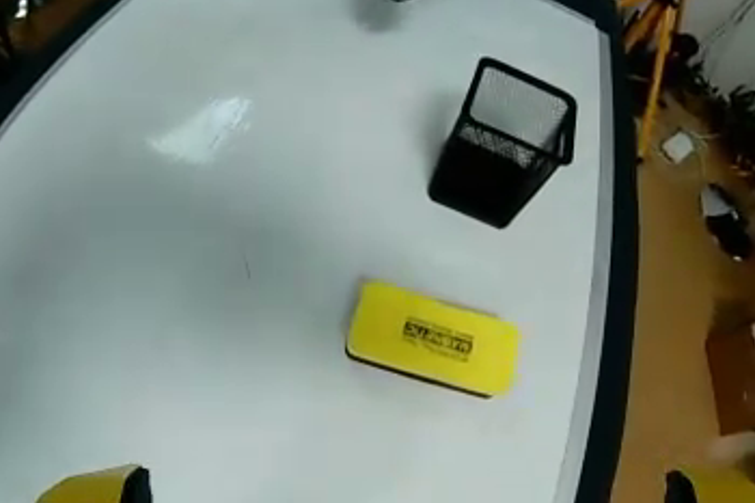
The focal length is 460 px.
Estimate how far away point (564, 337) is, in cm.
33.7
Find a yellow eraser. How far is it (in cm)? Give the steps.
Pixel: (419, 335)
Edge pixels: (353, 316), (514, 364)
Apparent size = √((514 - 353)² + (364 - 316)²) = 168 px
Physical size ≈ 10.9 cm
Distance from the camera = focal length × physical size / apparent size = 460 × 10.9 / 168 = 29.8 cm
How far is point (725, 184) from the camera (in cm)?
176.7
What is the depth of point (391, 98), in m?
0.394
